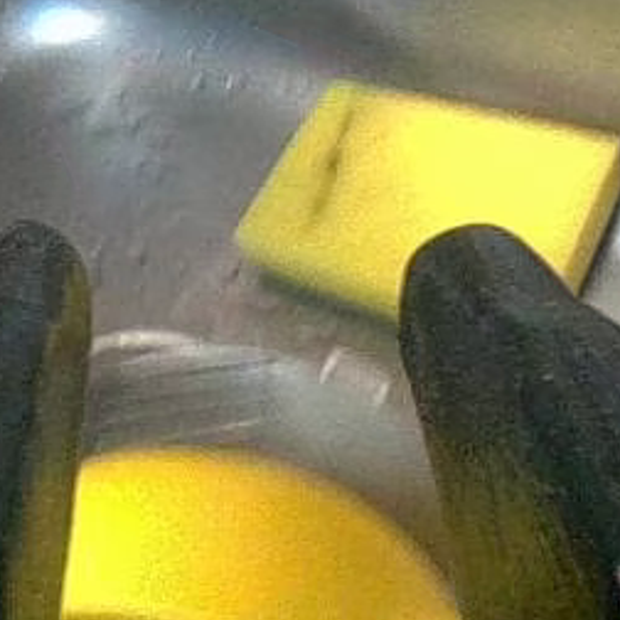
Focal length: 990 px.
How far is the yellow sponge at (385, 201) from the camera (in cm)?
28.2
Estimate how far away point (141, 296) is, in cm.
31.6
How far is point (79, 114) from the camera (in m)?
0.372
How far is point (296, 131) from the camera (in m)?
0.327
